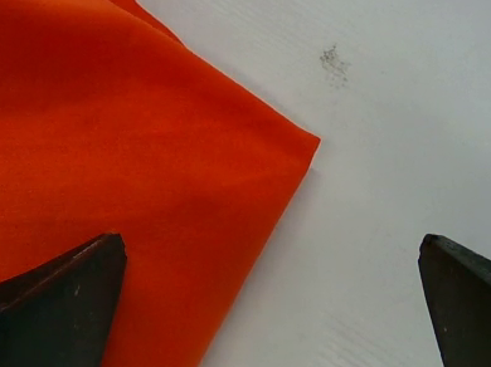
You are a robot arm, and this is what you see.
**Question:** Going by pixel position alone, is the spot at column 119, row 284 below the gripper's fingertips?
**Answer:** Yes.

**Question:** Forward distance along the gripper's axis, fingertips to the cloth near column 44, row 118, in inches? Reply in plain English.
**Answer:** The axial distance from the jaws to the cloth near column 44, row 118 is 1.5 inches.

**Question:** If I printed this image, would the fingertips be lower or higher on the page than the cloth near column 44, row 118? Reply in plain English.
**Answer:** The fingertips are lower in the image.

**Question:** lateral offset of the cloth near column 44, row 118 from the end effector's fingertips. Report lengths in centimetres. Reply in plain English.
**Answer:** The side offset from the fingertips to the cloth near column 44, row 118 works out to 7.4 centimetres to the left.

